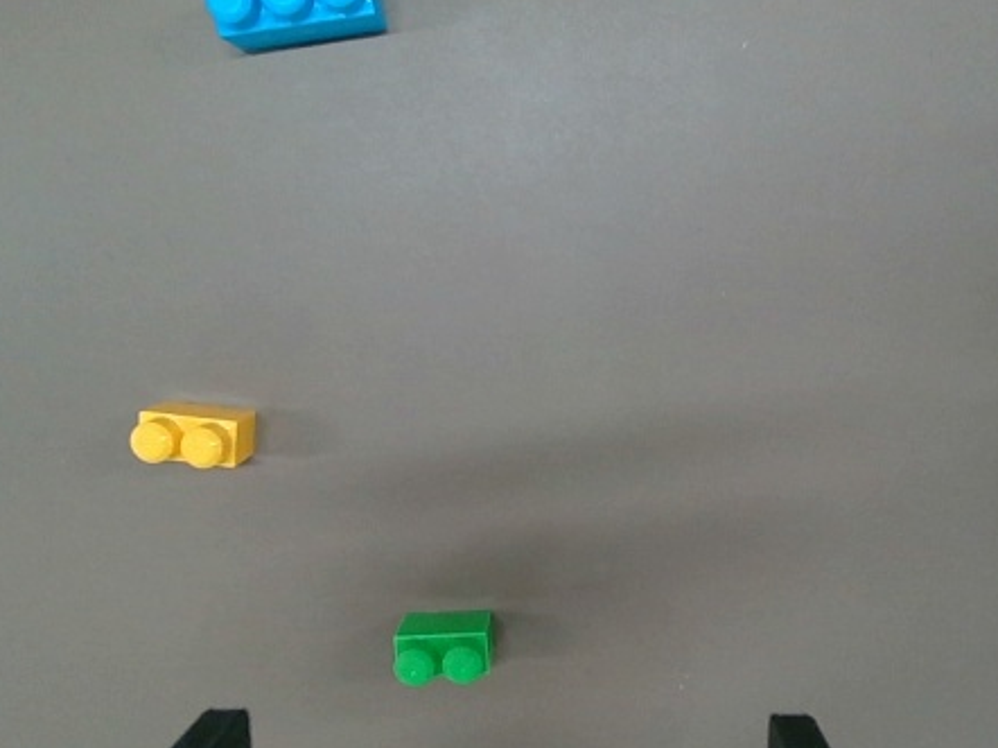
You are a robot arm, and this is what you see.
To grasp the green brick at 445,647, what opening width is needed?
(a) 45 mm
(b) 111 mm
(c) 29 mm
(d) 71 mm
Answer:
a
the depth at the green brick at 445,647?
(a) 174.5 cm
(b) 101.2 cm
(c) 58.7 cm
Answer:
c
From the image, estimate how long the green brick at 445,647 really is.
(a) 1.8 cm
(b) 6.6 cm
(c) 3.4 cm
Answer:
b
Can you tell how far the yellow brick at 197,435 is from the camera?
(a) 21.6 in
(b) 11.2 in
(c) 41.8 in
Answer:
a
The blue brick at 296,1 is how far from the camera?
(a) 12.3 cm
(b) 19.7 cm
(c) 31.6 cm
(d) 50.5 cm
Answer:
d
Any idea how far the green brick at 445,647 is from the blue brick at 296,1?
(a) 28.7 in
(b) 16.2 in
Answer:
b
